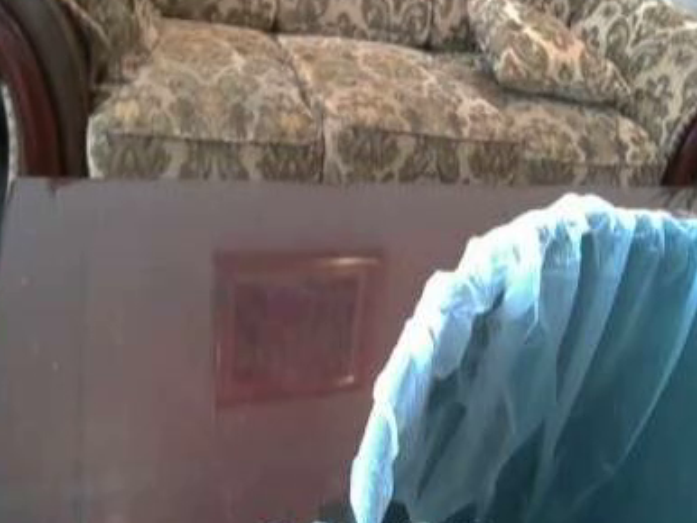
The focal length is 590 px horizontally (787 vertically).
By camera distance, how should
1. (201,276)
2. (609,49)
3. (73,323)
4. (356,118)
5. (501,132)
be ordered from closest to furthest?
(73,323) < (201,276) < (356,118) < (501,132) < (609,49)

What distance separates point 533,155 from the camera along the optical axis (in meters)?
1.615

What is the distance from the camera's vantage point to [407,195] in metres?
1.058

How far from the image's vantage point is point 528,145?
1.615 m

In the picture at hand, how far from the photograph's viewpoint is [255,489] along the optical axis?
54.2cm

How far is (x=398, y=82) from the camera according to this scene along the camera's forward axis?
5.275 feet

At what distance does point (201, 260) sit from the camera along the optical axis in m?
0.799

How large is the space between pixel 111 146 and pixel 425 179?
0.748m

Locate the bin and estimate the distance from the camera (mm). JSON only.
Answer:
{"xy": [687, 424], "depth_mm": 257}

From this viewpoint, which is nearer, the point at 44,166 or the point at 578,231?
the point at 578,231

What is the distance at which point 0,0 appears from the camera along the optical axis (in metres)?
1.121

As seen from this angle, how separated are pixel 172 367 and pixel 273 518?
192 mm

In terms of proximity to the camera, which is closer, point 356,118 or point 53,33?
point 53,33

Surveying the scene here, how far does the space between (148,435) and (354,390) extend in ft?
0.749

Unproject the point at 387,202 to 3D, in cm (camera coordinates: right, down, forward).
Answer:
(6.7, -7.5, 102.9)

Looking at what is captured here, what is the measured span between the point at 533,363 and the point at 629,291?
47 millimetres

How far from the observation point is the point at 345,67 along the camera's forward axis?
64.22 inches

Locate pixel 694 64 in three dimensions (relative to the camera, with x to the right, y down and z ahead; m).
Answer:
(1.028, -0.438, 1.796)
